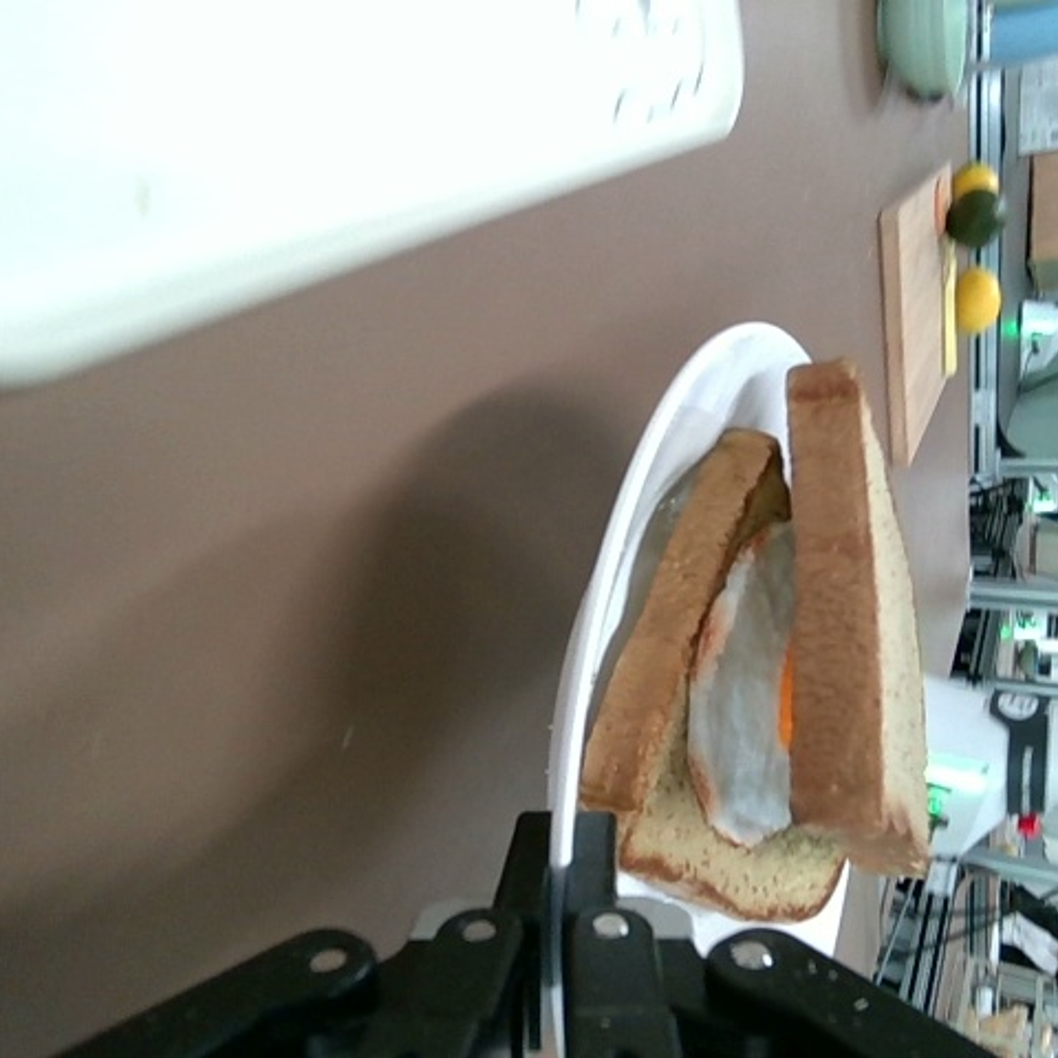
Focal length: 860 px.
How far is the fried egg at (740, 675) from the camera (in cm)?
20.7
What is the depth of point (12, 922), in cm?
14.7
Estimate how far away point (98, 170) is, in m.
0.151
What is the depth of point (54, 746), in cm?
15.1
